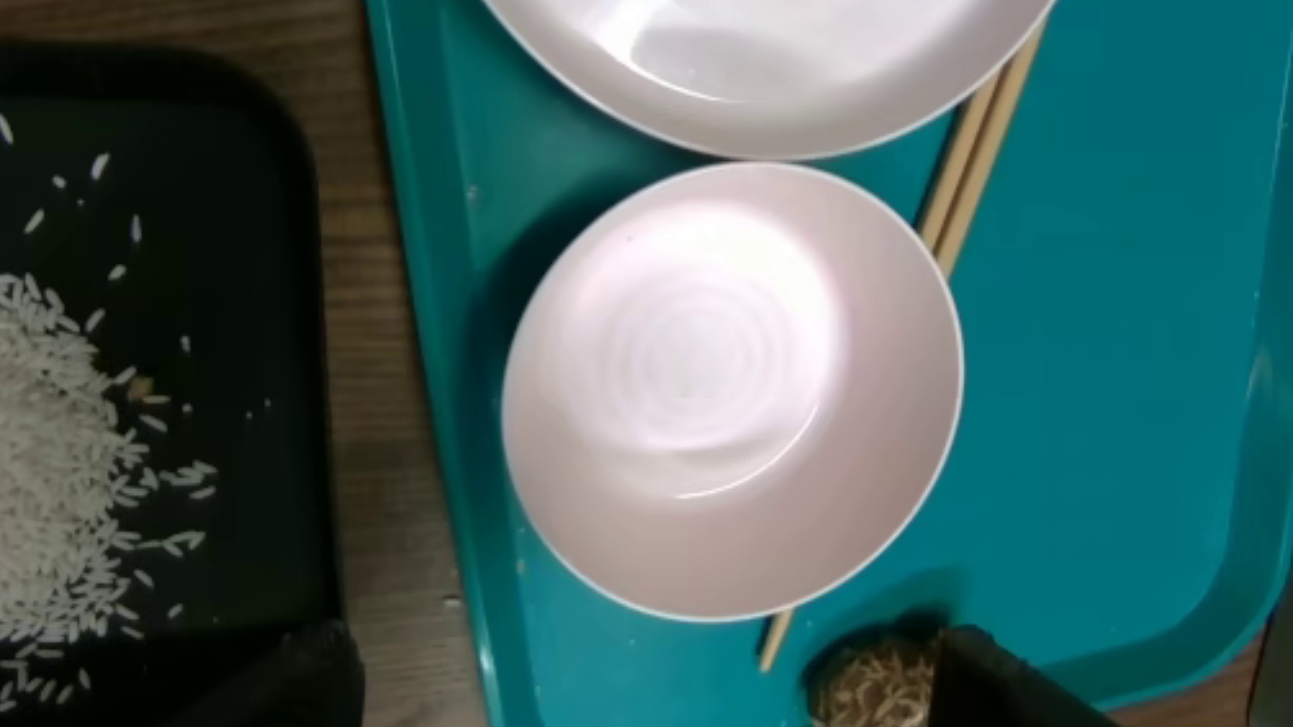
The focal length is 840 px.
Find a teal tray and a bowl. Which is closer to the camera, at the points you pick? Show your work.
Teal tray: at (1096, 543), depth ≈ 30.9 cm
Bowl: at (731, 407), depth ≈ 25.0 cm
Depths: 25.0 < 30.9
Closer: bowl
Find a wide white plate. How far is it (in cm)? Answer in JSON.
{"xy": [777, 32], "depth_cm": 22.6}
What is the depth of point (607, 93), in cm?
21.0
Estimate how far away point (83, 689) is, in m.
0.234
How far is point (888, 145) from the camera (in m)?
0.245
